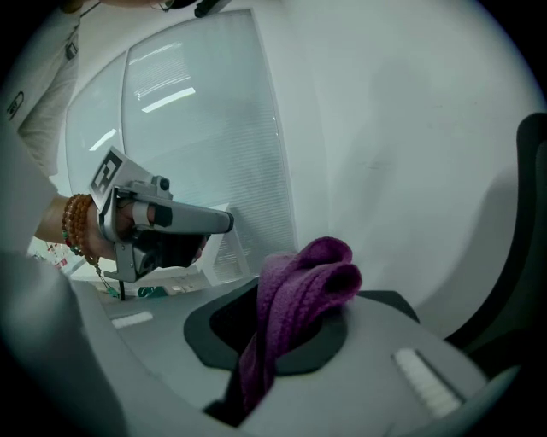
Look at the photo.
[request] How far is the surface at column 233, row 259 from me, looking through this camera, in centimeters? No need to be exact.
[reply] 92 centimeters
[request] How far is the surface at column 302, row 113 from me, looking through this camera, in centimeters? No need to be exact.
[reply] 72 centimeters
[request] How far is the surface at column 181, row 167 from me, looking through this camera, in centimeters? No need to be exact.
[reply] 74 centimeters
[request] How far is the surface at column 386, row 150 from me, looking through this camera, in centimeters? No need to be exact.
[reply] 40 centimeters
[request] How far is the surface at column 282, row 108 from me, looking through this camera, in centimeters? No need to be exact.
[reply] 71 centimeters
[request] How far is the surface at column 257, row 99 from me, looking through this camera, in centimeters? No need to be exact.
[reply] 68 centimeters
